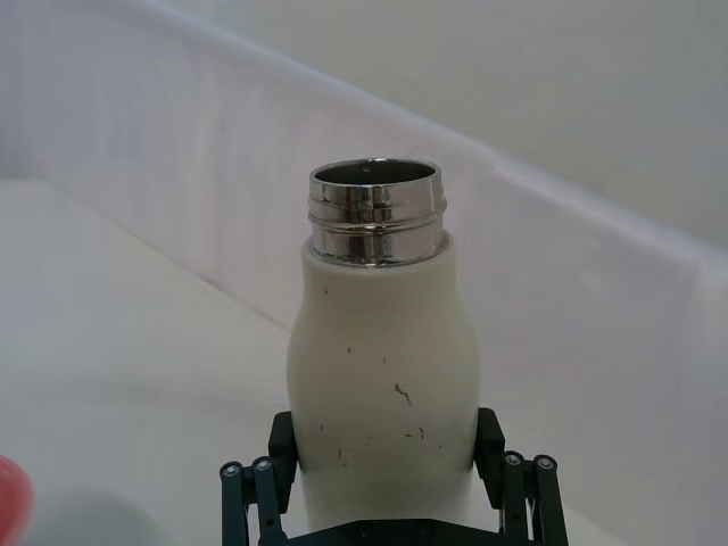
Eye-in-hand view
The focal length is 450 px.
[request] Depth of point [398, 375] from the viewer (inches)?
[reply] 5.1 in
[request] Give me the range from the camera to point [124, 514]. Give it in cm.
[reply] 29.1 cm
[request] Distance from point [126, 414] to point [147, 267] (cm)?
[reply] 27.7 cm
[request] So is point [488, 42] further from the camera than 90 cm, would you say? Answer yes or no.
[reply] No
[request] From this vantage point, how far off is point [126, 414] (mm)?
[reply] 364 mm
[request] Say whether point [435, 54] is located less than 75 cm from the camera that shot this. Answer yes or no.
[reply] Yes
